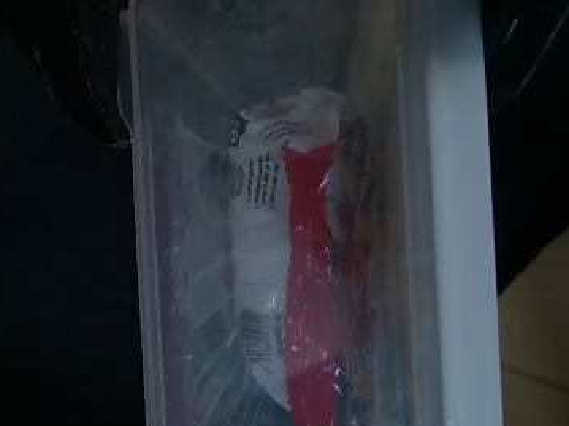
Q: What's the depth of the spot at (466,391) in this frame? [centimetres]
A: 8.5 cm.
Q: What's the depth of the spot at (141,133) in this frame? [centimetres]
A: 11.4 cm.
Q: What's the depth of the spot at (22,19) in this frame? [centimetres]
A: 7.4 cm.
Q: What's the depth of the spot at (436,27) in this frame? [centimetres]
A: 8.0 cm.
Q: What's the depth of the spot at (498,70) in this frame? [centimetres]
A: 8.4 cm.
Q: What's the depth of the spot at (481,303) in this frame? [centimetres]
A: 8.6 cm.
